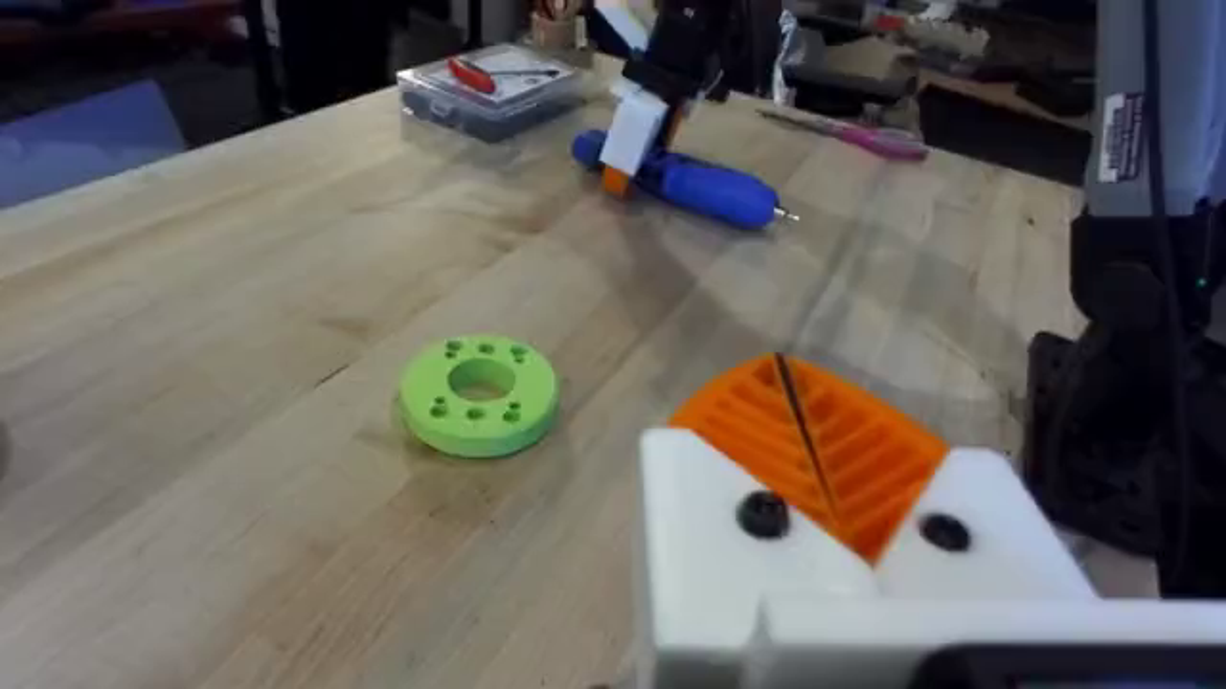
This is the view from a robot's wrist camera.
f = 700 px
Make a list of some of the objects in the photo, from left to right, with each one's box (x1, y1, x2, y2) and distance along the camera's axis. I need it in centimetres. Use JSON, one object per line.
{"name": "green round disc", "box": [397, 335, 559, 457], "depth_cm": 41.2}
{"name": "clear plastic box", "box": [397, 44, 580, 142], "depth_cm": 72.1}
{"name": "pink scissors", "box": [759, 109, 929, 161], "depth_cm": 83.0}

